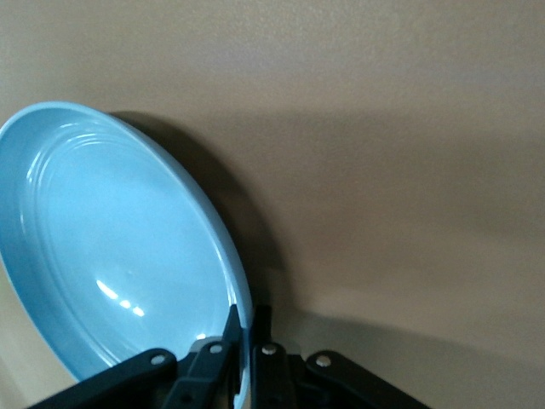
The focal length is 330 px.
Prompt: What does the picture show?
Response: A black gripper holds a shiny light blue plate by its rim, over a plain tan surface.

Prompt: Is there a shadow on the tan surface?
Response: Yes, there is.

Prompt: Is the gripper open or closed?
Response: The gripper is closed on the rim of the plate.

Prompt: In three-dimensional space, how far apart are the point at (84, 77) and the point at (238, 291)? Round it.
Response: 6 inches

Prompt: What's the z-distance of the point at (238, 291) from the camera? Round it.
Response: Close to 5 inches.

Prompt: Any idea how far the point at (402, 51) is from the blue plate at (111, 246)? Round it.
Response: It comes to 7 inches.

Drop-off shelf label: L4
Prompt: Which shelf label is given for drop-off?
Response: The drop-off shelf label is L4.

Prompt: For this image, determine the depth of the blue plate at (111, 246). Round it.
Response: Roughly 8 inches from the viewpoint.

